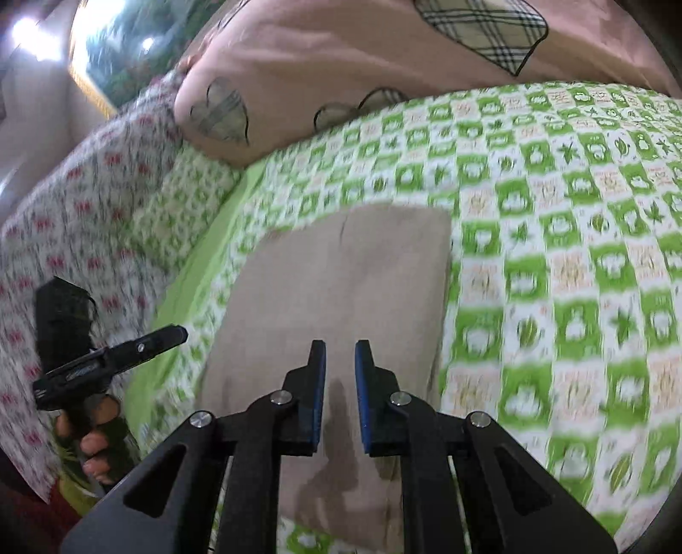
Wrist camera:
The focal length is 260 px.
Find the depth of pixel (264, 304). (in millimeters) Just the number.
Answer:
239
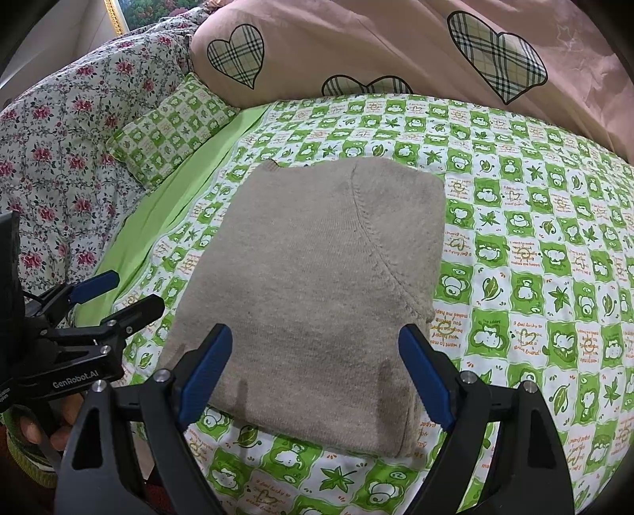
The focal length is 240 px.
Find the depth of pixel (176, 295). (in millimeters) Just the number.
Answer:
266
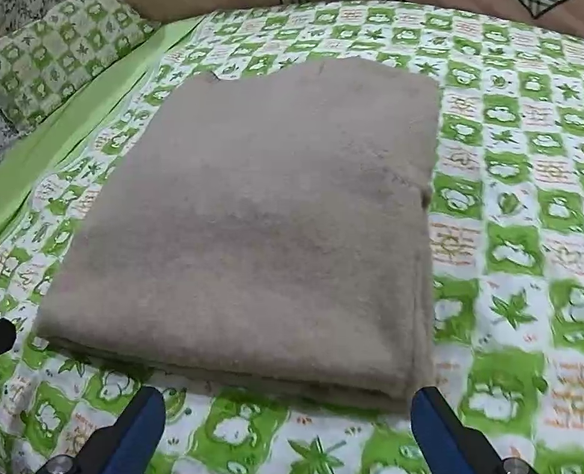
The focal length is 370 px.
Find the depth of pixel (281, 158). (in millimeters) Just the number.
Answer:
211
